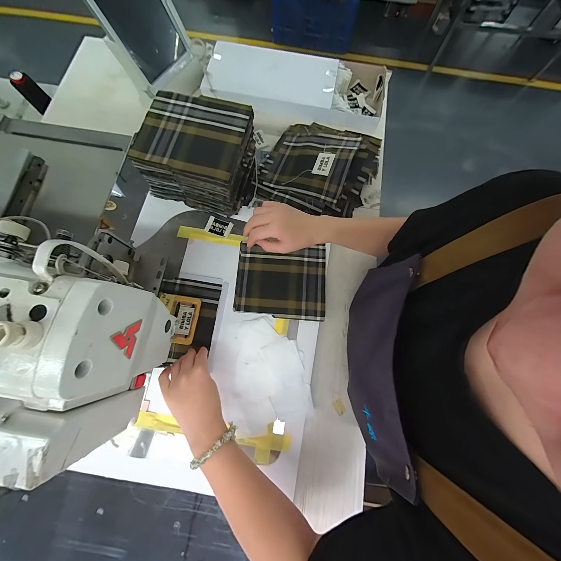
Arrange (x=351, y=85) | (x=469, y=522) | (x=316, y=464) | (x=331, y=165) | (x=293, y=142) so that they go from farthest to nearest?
1. (x=351, y=85)
2. (x=293, y=142)
3. (x=331, y=165)
4. (x=316, y=464)
5. (x=469, y=522)

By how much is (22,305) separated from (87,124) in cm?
63.0

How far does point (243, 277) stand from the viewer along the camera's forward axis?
17.87 inches

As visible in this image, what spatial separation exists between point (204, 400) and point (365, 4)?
280.8 centimetres

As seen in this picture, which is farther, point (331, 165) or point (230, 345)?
point (331, 165)

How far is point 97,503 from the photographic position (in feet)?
1.191

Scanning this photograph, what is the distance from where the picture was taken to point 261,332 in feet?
1.406

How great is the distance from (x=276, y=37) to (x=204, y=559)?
8.647 ft

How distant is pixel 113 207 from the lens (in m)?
0.471

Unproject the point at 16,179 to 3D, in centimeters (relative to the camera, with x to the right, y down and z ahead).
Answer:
(-47.7, -18.2, 42.6)

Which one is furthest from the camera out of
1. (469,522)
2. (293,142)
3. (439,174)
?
(439,174)

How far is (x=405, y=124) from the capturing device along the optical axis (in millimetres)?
1638

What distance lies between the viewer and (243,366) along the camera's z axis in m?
0.414

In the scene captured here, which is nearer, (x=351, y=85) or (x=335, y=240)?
(x=335, y=240)

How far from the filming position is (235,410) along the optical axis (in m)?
0.392

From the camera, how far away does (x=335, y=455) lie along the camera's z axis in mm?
419

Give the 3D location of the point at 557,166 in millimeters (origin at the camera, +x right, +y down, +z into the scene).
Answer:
(2059, -848, 1750)

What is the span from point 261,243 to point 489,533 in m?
0.379

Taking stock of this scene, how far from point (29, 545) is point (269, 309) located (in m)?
0.489

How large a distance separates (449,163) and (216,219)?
188.5 centimetres

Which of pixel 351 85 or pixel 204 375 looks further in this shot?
pixel 351 85

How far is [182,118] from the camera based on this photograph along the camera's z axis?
391mm

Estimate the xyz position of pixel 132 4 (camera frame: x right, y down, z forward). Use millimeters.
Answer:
(-268, -501, 427)
